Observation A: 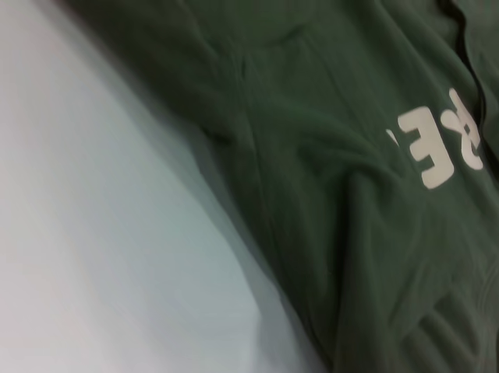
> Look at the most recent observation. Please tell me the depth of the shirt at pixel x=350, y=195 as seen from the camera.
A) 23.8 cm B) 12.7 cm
A)
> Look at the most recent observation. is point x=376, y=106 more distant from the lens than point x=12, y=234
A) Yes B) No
A)
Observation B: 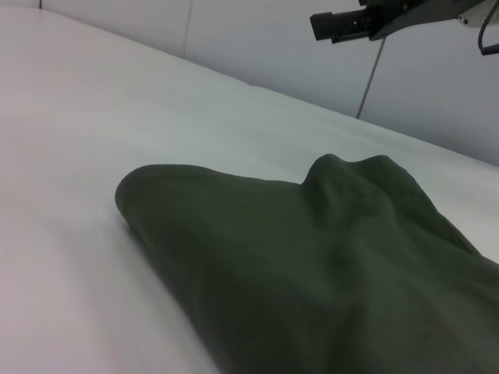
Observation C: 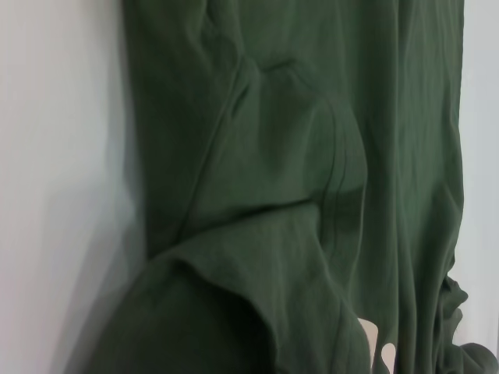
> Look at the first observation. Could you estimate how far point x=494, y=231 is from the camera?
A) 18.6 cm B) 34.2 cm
B)
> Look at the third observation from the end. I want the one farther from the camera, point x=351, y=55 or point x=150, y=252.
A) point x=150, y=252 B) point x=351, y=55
B)
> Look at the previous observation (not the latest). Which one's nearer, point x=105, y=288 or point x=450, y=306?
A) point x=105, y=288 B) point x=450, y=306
A)
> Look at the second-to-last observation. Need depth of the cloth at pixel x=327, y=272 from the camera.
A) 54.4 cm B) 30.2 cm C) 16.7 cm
B)
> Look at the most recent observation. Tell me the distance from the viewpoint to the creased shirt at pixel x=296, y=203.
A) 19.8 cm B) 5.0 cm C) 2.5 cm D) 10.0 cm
A)
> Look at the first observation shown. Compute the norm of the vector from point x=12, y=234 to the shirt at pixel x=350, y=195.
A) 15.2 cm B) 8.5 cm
A)
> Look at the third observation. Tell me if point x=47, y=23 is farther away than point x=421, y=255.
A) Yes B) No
B)
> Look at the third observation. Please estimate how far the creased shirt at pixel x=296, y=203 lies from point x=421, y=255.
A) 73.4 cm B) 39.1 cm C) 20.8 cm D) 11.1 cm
C)
